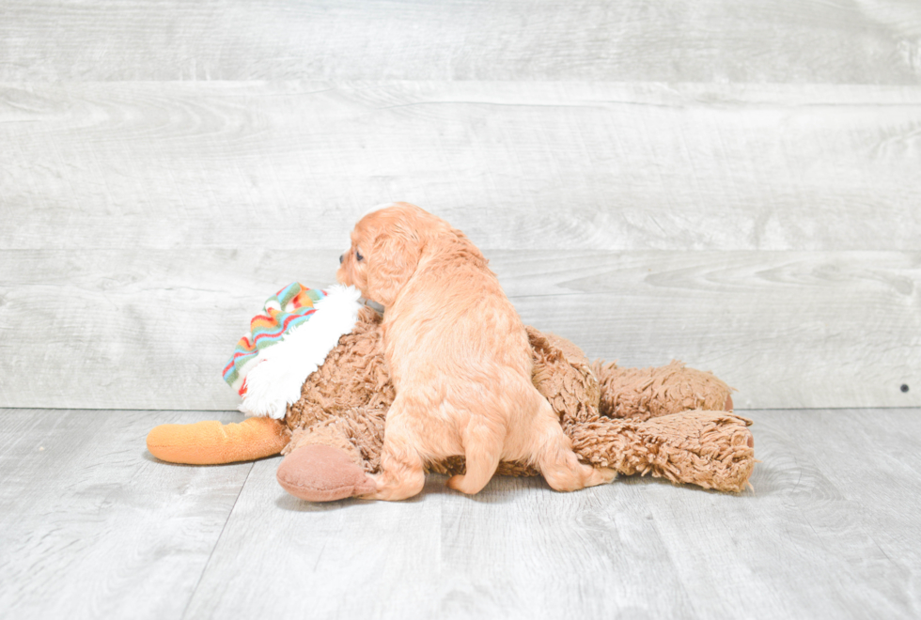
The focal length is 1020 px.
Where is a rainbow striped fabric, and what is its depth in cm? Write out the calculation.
Pixel: (270, 330)
Edges: (226, 380), (306, 287)
Size in pixels = √((306 - 226)² + (380 - 287)²) = 123 px
Physical size ≈ 10.7 cm
Distance = focal length · physical size / size in pixels = 1020 · 10.7 / 123 = 88.7 cm
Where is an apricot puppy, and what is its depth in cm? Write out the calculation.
Pixel: (452, 361)
Edges: (382, 209), (554, 488)
Size in pixels = √((554 - 382)² + (488 - 209)²) = 328 px
Physical size ≈ 26.3 cm
Distance = focal length · physical size / size in pixels = 1020 · 26.3 / 328 = 81.8 cm
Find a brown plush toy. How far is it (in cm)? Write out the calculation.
Pixel: (575, 387)
Edges: (148, 439), (744, 420)
Size in pixels = √((744 - 148)² + (439 - 420)²) = 596 px
Physical size ≈ 50.8 cm
Distance = focal length · physical size / size in pixels = 1020 · 50.8 / 596 = 86.9 cm
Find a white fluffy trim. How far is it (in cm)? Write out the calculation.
Pixel: (299, 354)
Edges: (247, 414), (356, 288)
Size in pixels = √((356 - 247)² + (414 - 288)²) = 167 px
Physical size ≈ 14.2 cm
Distance = focal length · physical size / size in pixels = 1020 · 14.2 / 167 = 86.7 cm
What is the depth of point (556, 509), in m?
0.814
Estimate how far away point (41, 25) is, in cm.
95.5
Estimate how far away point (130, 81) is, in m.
0.960
